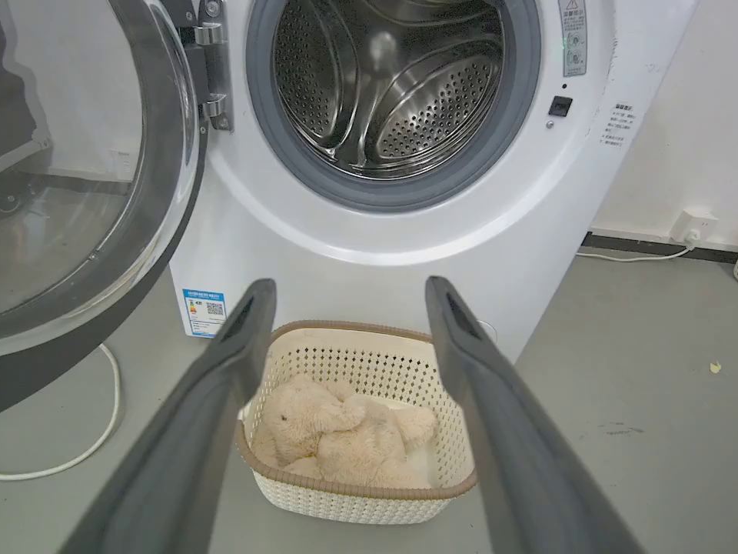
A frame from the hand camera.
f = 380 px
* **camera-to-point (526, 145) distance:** 0.476 m.
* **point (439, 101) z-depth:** 0.760 m.
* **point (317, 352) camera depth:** 0.595 m.
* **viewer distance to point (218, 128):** 0.467 m.
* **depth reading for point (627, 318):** 0.919 m.
